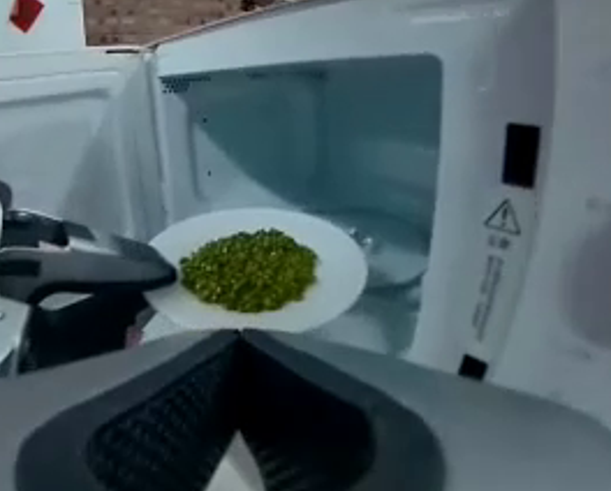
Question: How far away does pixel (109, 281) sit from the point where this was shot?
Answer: 16.8 cm

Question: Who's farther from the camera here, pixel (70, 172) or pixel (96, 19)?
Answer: pixel (96, 19)

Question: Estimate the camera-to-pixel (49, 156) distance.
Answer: 24.4 cm

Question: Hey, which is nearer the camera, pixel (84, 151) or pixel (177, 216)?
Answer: pixel (84, 151)

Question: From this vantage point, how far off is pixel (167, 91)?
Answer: 28.9 cm

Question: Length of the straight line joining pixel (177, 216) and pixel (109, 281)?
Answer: 19.7 cm

